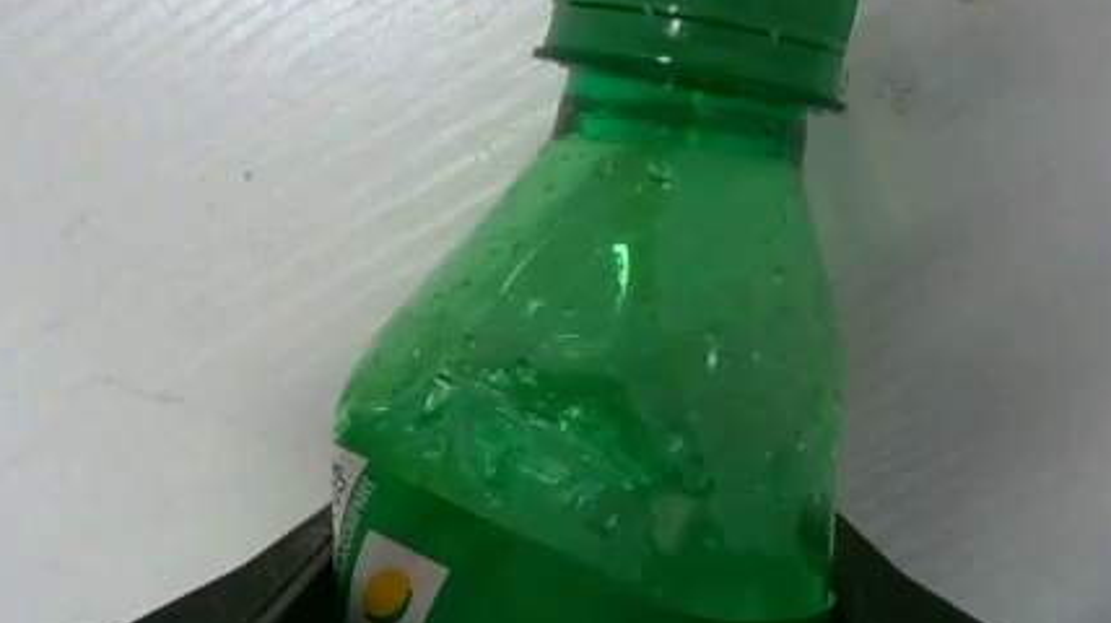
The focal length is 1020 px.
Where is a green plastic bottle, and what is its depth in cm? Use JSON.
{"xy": [619, 416], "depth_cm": 8.7}
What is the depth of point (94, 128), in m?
0.130
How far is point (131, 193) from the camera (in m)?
0.134
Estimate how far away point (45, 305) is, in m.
0.140
